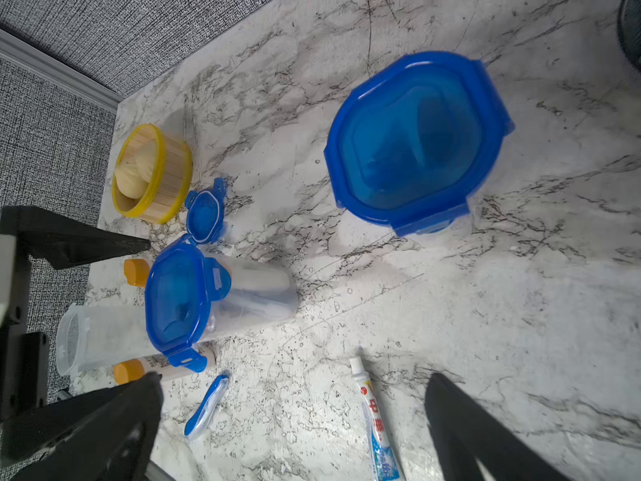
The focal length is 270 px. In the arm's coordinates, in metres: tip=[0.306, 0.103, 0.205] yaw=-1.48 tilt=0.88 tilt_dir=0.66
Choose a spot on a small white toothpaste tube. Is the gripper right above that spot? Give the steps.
Small white toothpaste tube: pixel (382, 455)
Going straight down, the gripper lands at: (412, 341)
Gap right in the picture ≈ -0.029 m
Gap up in the picture ≈ -0.089 m
Picture right, in the arm's axes = (cos(yaw), sin(yaw)) = (cos(-1.48), sin(-1.48)) = (0.091, -0.996)
Picture up, in the arm's axes = (-sin(yaw), cos(yaw)) = (0.996, 0.091)
Move = gap right × picture right + gap up × picture up = -0.029 × (0.091, -0.996) + (-0.089) × (0.996, 0.091) = (-0.091, 0.021) m
Target = tip + move = (0.306, 0.103) + (-0.091, 0.021) = (0.215, 0.124) m
Length of the move = √((-0.091)² + 0.021²) = 0.093 m
Lined up (within 0.02 m)? 0.093 ≥ 0.02, so no
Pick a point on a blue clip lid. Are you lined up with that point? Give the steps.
Blue clip lid: pixel (206, 201)
Going straight down, the gripper lands at: (412, 341)
Gap right in the picture ≈ -0.308 m
Gap up in the picture ≈ 0.189 m
Picture right, in the arm's axes = (cos(yaw), sin(yaw)) = (cos(-1.48), sin(-1.48)) = (0.091, -0.996)
Picture up, in the arm's axes = (-sin(yaw), cos(yaw)) = (0.996, 0.091)
Move = gap right × picture right + gap up × picture up = -0.308 × (0.091, -0.996) + 0.189 × (0.996, 0.091) = (0.160, 0.324) m
Target = tip + move = (0.306, 0.103) + (0.160, 0.324) = (0.466, 0.427) m
Length of the move = √(0.160² + 0.324²) = 0.361 m
Lined up (within 0.02 m)? 0.361 ≥ 0.02, so no
